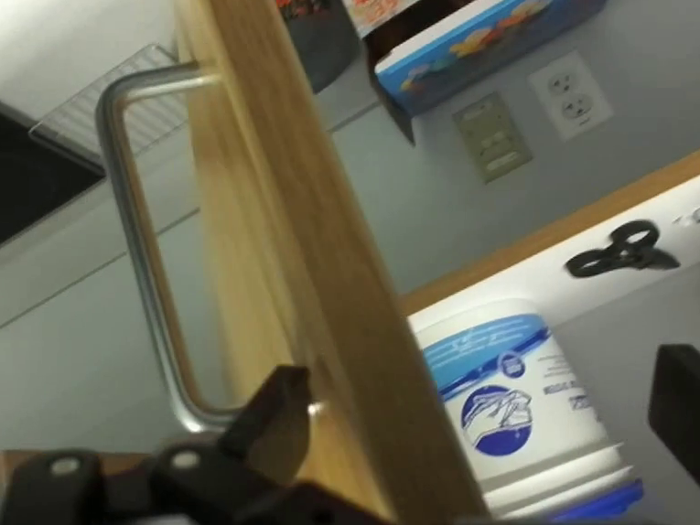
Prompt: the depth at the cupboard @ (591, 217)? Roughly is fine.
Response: 50 centimeters

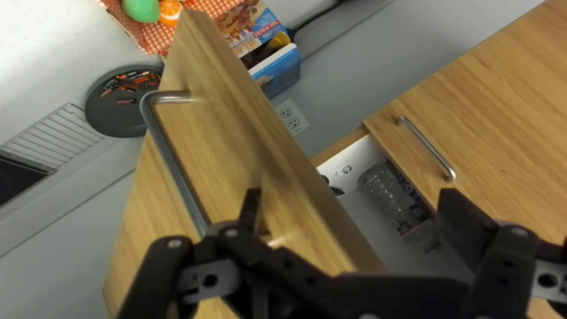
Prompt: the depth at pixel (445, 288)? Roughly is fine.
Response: 9 centimeters

